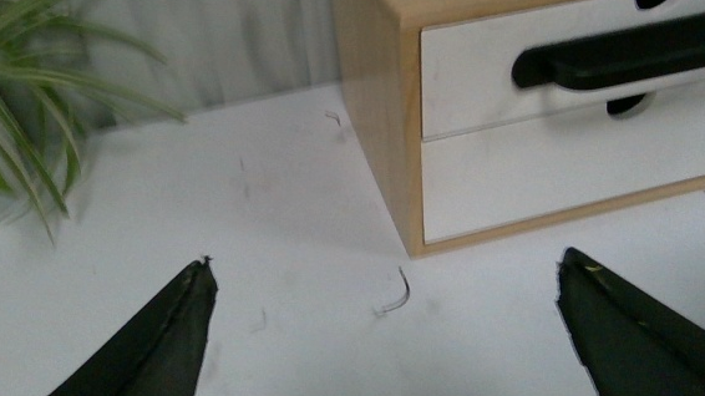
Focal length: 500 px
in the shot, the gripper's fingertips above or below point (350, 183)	below
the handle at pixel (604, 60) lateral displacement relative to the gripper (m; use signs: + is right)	0.16
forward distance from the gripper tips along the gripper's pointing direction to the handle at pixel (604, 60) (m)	0.21
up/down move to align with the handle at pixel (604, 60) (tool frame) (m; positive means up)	-0.04
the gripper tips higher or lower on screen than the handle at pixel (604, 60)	lower
